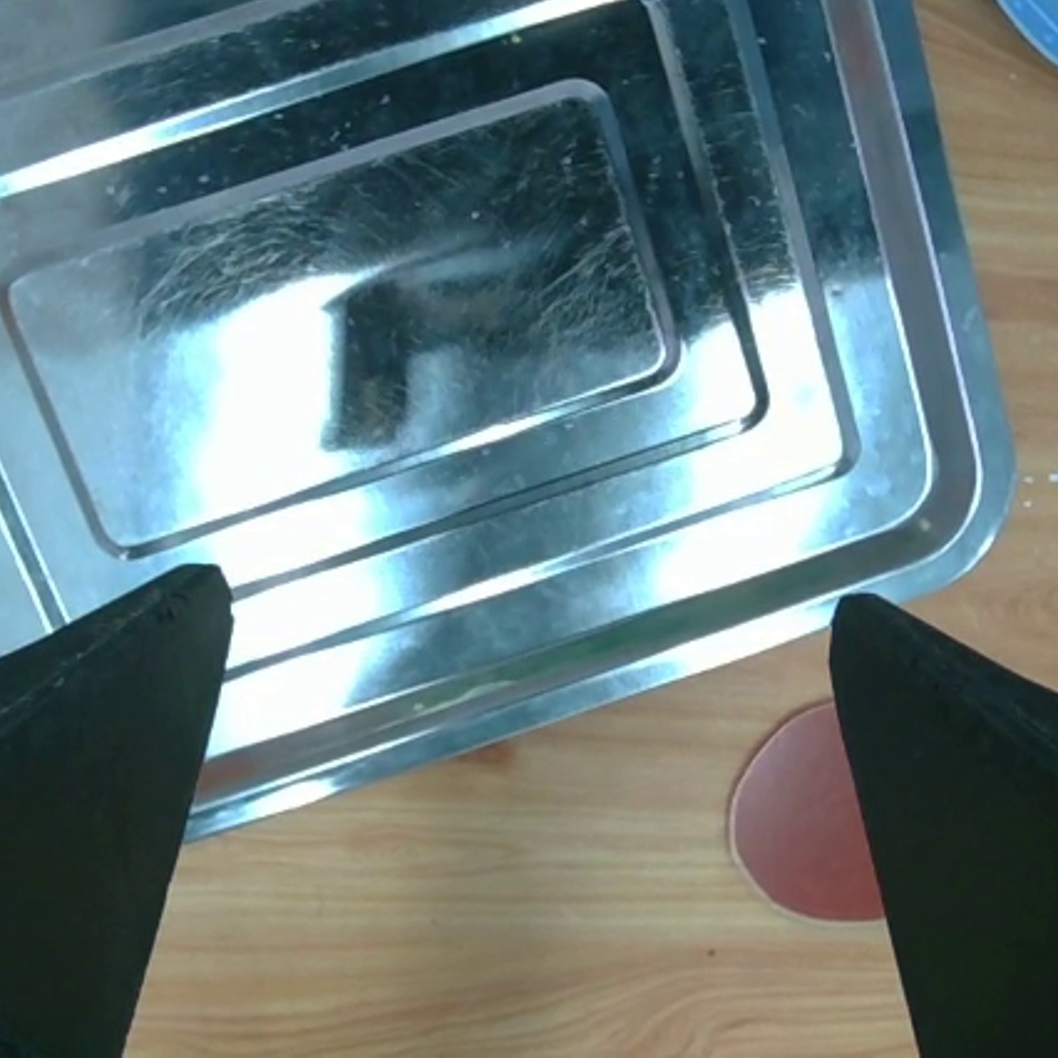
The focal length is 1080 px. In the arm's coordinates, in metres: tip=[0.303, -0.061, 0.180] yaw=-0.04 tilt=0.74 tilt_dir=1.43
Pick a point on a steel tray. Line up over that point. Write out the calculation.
Steel tray: at (927, 363)
Spot straight below the gripper: (483, 457)
Error right in the picture ≈ 0.132 m
Error up in the picture ≈ 0.029 m
Picture right, in the arm's axes = (cos(yaw), sin(yaw)) = (cos(-0.04), sin(-0.04)) = (0.999, -0.040)
Picture up, in the arm's axes = (-sin(yaw), cos(yaw)) = (0.040, 0.999)
Move = error right × picture right + error up × picture up = 0.132 × (0.999, -0.040) + 0.029 × (0.040, 0.999) = (0.133, 0.024) m
New position = tip + move = (0.303, -0.061) + (0.133, 0.024) = (0.436, -0.037) m
Length of the move = √(0.133² + 0.024²) = 0.135 m
Already lined up (within 0.02 m)? 0.135 ≥ 0.02, so no
